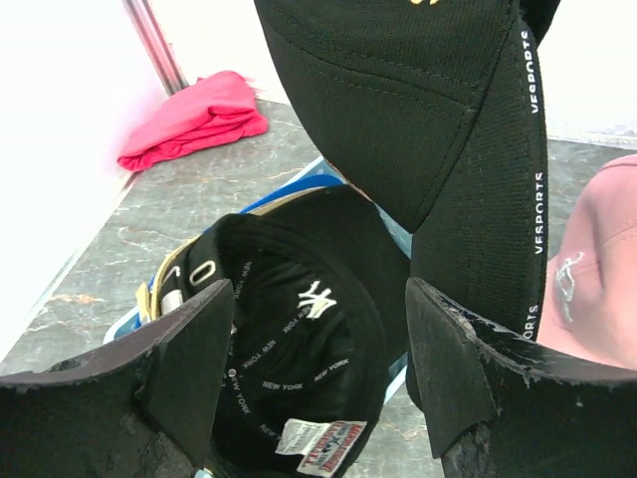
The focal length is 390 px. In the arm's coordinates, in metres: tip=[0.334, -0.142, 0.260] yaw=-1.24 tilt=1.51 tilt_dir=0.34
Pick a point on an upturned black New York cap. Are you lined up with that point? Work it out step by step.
Upturned black New York cap: pixel (299, 389)
Spot straight below the gripper: (336, 402)
Error right in the picture: about -0.033 m
Error up in the picture: about 0.020 m
Picture right, in the arm's axes = (cos(yaw), sin(yaw)) = (cos(-1.24), sin(-1.24)) = (0.325, -0.946)
Picture up, in the arm's axes = (-sin(yaw), cos(yaw)) = (0.946, 0.325)
Move = error right * picture right + error up * picture up = -0.033 * (0.325, -0.946) + 0.020 * (0.946, 0.325) = (0.008, 0.038) m
Goal = tip + move = (0.334, -0.142) + (0.008, 0.038) = (0.342, -0.104) m
Distance to move = sqrt(0.008^2 + 0.038^2) = 0.039 m
Lined up (within 0.02 m)? 0.039 >= 0.02, so no
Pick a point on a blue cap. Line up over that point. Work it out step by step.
Blue cap: pixel (299, 187)
Spot straight below the gripper: (336, 402)
Error right in the picture: about -0.031 m
Error up in the picture: about 0.191 m
Picture right, in the arm's axes = (cos(yaw), sin(yaw)) = (cos(-1.24), sin(-1.24)) = (0.325, -0.946)
Picture up, in the arm's axes = (-sin(yaw), cos(yaw)) = (0.946, 0.325)
Move = error right * picture right + error up * picture up = -0.031 * (0.325, -0.946) + 0.191 * (0.946, 0.325) = (0.171, 0.091) m
Goal = tip + move = (0.334, -0.142) + (0.171, 0.091) = (0.505, -0.051) m
Distance to move = sqrt(0.171^2 + 0.091^2) = 0.194 m
Lined up before moving (within 0.02 m)? 0.194 >= 0.02, so no
